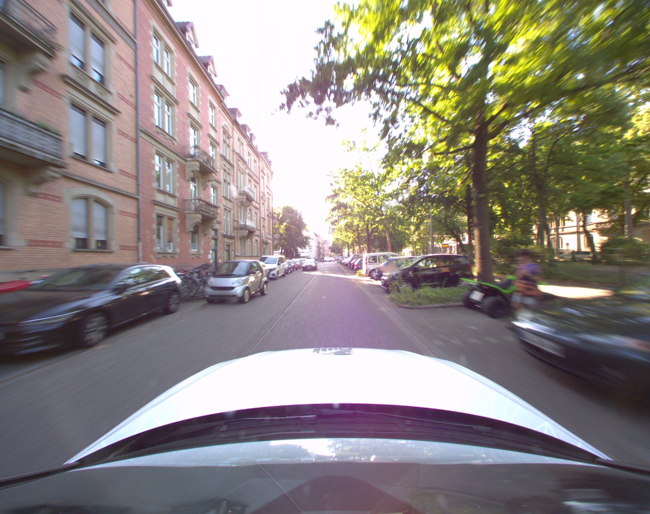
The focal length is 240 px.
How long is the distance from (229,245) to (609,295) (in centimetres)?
2513

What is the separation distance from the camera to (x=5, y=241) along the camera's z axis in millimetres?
7640

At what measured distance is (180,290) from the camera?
755 centimetres

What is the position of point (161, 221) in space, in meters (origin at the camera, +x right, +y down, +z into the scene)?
(-10.18, -2.00, 14.69)

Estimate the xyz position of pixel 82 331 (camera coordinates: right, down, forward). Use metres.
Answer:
(-4.41, 1.34, 4.34)

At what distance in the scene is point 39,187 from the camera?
8.30 metres

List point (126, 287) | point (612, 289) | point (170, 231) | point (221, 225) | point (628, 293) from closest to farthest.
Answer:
point (628, 293)
point (612, 289)
point (126, 287)
point (170, 231)
point (221, 225)

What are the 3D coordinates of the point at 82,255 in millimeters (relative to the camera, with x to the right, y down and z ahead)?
(-9944, -15, 9778)

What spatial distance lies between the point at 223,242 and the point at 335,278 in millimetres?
11599

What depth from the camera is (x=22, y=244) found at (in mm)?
7889

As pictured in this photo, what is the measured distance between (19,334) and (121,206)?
10201 millimetres

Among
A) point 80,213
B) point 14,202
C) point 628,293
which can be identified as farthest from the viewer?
point 80,213

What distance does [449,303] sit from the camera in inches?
273

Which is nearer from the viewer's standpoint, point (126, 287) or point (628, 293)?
point (628, 293)

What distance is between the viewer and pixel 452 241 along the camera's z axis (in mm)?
24607

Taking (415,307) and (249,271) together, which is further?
(249,271)

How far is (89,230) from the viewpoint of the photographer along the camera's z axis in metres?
10.3

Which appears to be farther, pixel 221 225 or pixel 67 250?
pixel 221 225

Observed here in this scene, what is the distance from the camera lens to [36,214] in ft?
27.2

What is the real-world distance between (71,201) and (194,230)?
28.8 ft

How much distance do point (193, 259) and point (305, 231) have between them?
144 feet

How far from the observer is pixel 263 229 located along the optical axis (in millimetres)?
35995

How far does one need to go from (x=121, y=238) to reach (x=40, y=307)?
30.7ft
